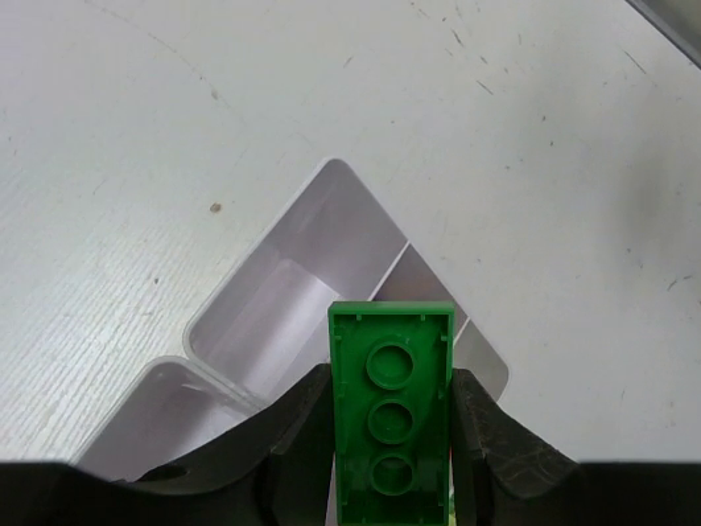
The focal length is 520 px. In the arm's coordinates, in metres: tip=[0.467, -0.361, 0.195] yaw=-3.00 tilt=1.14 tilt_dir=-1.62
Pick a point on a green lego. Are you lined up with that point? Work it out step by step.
Green lego: pixel (391, 346)
Spot straight below the gripper: (393, 380)
Error right in the picture ≈ -0.006 m
Error up in the picture ≈ 0.007 m
Picture right, in the arm's axes = (cos(yaw), sin(yaw)) = (cos(-3.00), sin(-3.00)) = (-0.990, -0.141)
Picture up, in the arm's axes = (-sin(yaw), cos(yaw)) = (0.141, -0.990)
Move = error right × picture right + error up × picture up = -0.006 × (-0.990, -0.141) + 0.007 × (0.141, -0.990) = (0.007, -0.006) m
Target = tip + move = (0.467, -0.361) + (0.007, -0.006) = (0.474, -0.367) m
Distance to move = √(0.007² + (-0.006)²) = 0.009 m
Lined up (within 0.02 m)? 0.009 < 0.02, so yes
